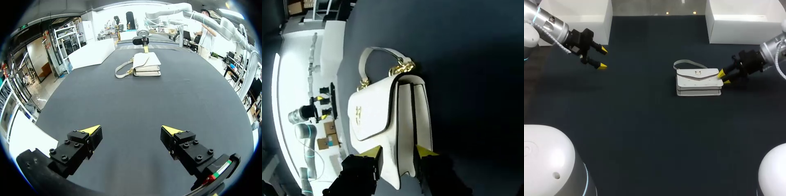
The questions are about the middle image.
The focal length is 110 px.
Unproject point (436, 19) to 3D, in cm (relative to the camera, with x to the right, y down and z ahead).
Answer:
(5.2, -9.9, 10.4)

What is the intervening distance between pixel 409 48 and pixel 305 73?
327.2 cm

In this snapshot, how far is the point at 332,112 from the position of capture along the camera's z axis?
187.1cm

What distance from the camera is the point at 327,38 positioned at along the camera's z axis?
20.65 inches

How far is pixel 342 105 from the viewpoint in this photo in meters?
0.67

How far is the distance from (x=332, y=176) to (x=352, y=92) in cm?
343.5

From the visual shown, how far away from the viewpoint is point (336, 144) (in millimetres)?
2348

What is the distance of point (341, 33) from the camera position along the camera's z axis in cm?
57.6

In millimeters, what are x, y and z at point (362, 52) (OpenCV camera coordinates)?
(-95, -141, 310)

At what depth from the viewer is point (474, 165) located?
7.8cm

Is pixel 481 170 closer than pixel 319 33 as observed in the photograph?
Yes

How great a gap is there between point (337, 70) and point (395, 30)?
0.75 metres

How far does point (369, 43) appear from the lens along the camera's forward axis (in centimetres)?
26.0

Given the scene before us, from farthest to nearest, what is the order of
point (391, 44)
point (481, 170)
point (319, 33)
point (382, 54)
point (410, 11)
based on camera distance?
1. point (319, 33)
2. point (382, 54)
3. point (391, 44)
4. point (410, 11)
5. point (481, 170)

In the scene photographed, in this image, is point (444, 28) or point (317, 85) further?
point (317, 85)

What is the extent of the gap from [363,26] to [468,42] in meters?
0.33

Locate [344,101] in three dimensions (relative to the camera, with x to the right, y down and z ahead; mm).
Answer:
(-285, 20, 606)

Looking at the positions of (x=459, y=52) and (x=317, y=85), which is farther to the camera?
(x=317, y=85)

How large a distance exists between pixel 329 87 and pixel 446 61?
2200mm

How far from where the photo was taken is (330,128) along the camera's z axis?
2325mm

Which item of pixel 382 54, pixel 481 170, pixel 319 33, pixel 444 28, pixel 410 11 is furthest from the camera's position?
pixel 319 33

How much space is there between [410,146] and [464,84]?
89 mm

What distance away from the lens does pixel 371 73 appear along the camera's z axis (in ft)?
0.85
